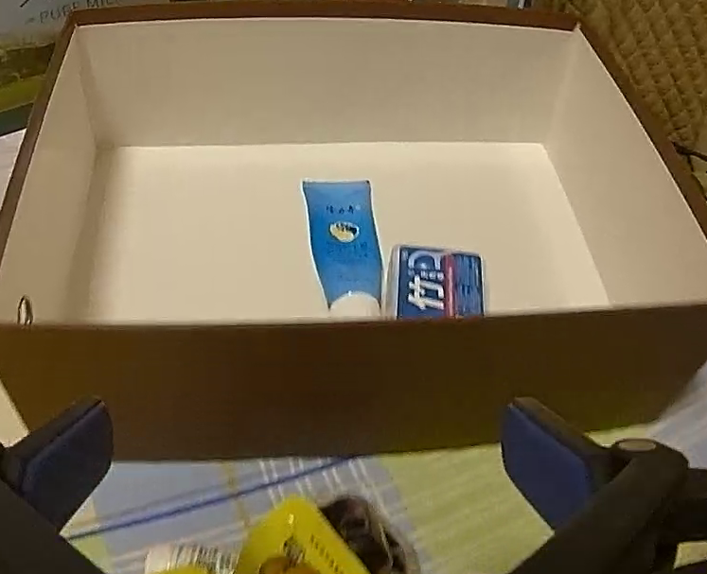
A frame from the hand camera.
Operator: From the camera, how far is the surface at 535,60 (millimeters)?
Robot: 460 mm.
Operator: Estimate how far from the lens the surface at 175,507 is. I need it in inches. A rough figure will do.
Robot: That's 13 in.
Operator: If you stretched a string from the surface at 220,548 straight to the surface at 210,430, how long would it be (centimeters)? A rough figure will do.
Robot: approx 6 cm
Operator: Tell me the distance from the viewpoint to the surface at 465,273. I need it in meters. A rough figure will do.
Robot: It's about 0.40 m away.
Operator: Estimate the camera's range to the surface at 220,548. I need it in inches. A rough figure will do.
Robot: Around 12 in.
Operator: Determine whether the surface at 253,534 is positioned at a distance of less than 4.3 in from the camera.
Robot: no
